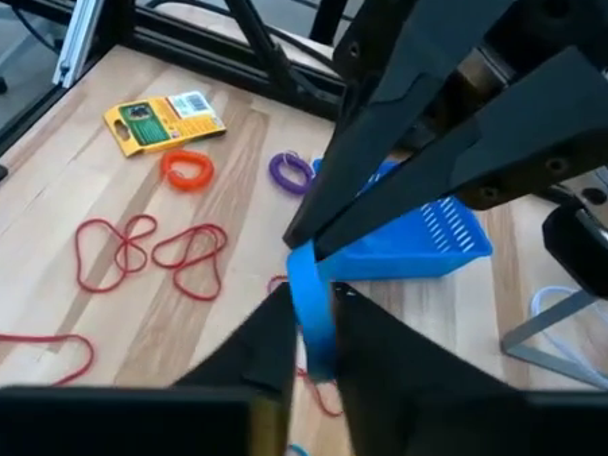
pixel (x=0, y=85) distance from viewpoint: 148.8 cm
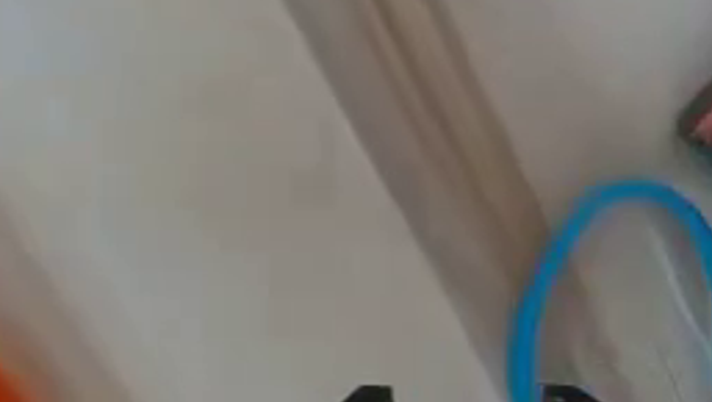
pixel (x=181, y=1) distance from viewpoint: 13.3 cm
